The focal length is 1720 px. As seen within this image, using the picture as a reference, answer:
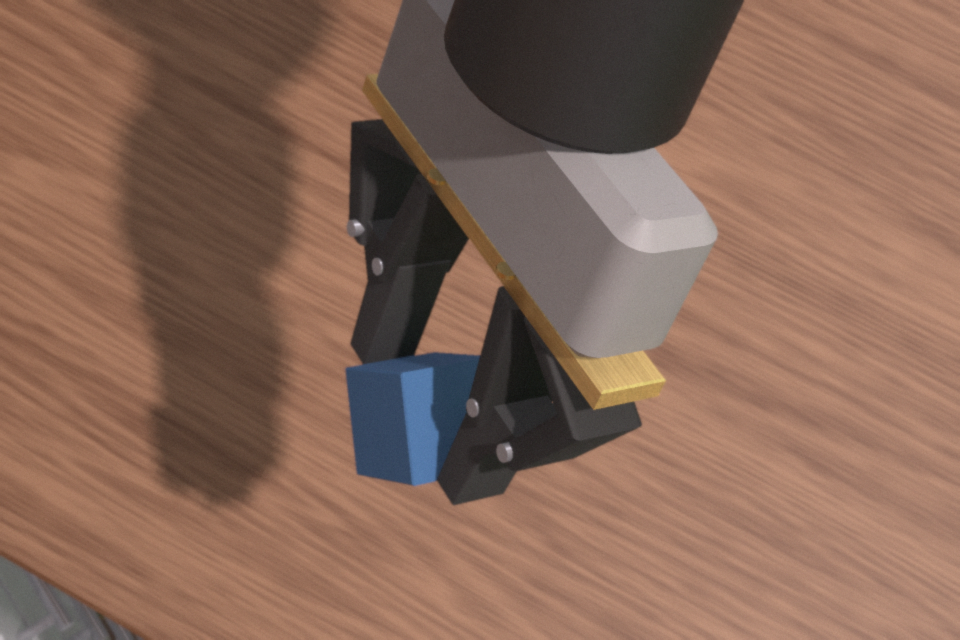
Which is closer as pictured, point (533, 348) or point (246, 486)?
point (533, 348)

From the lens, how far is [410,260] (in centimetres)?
44.0

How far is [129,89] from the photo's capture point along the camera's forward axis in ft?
2.406

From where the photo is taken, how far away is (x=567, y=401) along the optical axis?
38.6 cm

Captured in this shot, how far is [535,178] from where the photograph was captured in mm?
376

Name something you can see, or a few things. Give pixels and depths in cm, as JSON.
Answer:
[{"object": "block", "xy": [408, 414], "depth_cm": 43.5}]

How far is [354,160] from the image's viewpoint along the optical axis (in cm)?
44.7

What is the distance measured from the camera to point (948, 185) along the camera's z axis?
2.371ft

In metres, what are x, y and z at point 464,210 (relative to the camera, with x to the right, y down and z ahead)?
(-0.004, -0.026, 0.409)

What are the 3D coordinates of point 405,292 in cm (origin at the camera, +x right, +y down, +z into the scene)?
(-1.9, -0.7, 44.8)

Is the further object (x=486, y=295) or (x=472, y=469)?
(x=486, y=295)

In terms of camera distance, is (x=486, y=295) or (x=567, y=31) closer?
(x=567, y=31)

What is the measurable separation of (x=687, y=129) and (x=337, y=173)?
149mm

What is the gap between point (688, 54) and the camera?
35.3 cm

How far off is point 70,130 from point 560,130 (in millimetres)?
417

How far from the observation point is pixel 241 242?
716 mm

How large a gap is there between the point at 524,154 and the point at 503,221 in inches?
0.71

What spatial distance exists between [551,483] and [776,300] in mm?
121
